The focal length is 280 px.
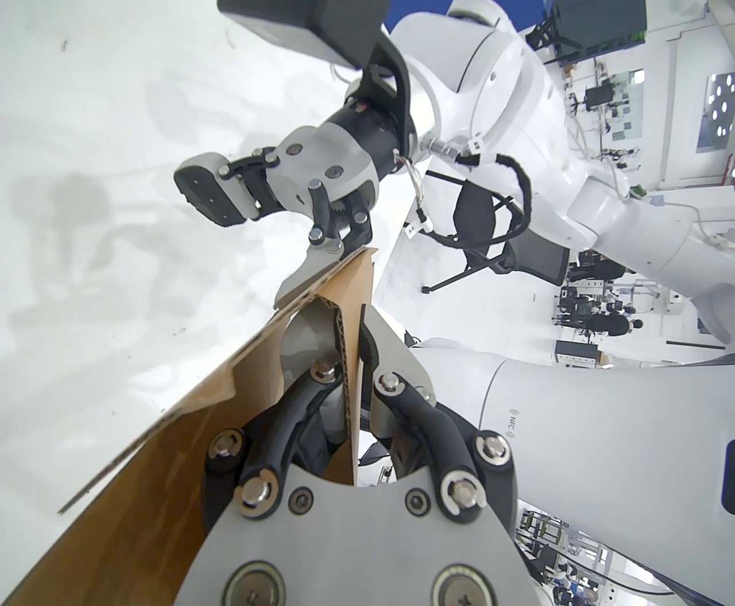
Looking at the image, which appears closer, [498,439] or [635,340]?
[498,439]

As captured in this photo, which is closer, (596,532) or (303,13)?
(303,13)

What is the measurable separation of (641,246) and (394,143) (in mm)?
364

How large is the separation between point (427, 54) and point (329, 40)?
0.485 feet

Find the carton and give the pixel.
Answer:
(143, 488)

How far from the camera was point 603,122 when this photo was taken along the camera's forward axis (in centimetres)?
477.4

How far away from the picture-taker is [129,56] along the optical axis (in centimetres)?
22.2

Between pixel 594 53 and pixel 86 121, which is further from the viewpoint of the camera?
pixel 594 53

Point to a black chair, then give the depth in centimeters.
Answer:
[475,213], 142.9 centimeters

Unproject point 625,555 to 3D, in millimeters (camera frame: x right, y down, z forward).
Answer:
(313, 286, 275)

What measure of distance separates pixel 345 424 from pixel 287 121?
0.383 m

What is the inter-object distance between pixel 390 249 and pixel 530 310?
4680mm

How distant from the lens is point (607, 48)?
3.546 meters

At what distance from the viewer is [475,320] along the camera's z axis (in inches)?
105.31

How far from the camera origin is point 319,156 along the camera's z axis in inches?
6.88

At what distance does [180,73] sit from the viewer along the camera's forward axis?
253 mm

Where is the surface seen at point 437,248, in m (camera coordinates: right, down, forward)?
(0.588, -0.460, 2.012)

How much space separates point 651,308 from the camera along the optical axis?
15.273 ft

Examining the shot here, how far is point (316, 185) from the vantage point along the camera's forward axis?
164 mm
